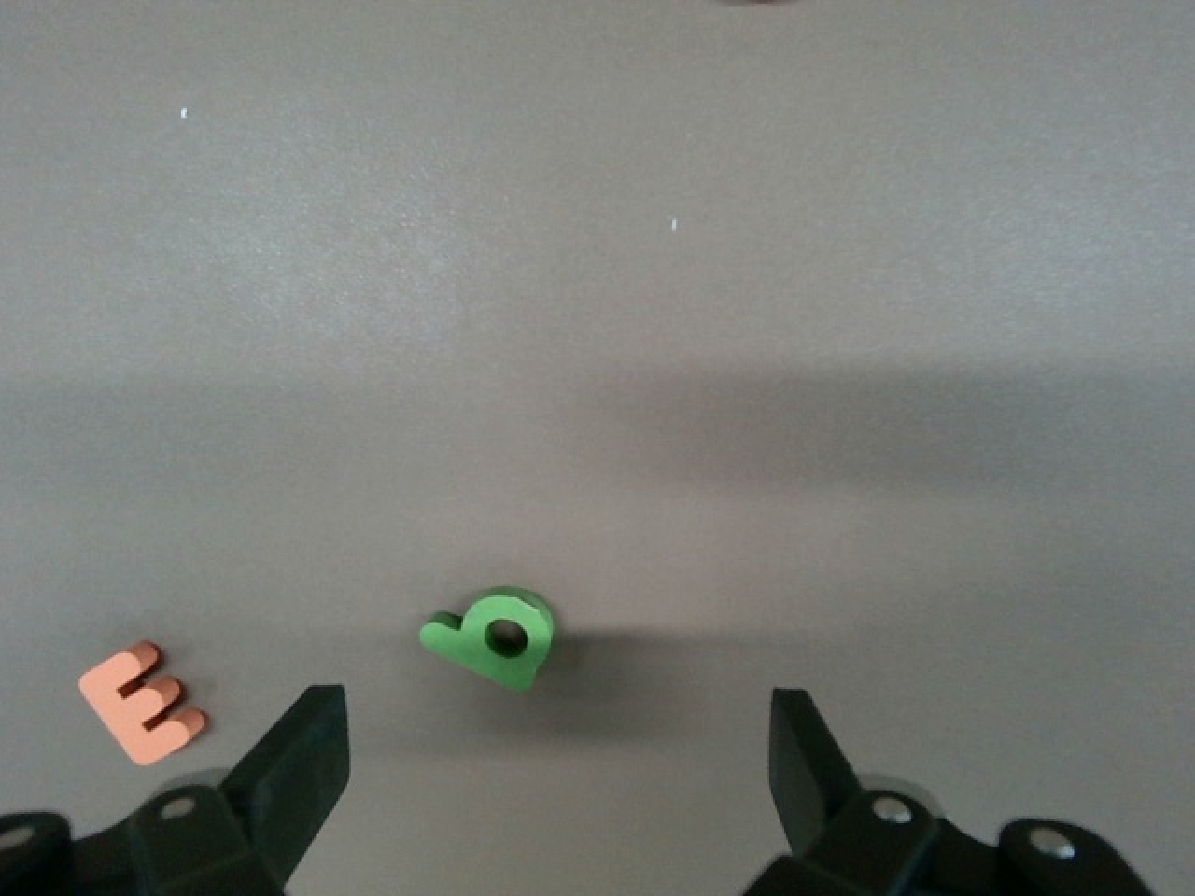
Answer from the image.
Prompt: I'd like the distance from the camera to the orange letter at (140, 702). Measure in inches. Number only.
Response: 7.9

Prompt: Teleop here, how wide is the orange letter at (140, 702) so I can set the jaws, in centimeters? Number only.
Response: 2.2

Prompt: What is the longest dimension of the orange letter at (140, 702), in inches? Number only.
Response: 1.3

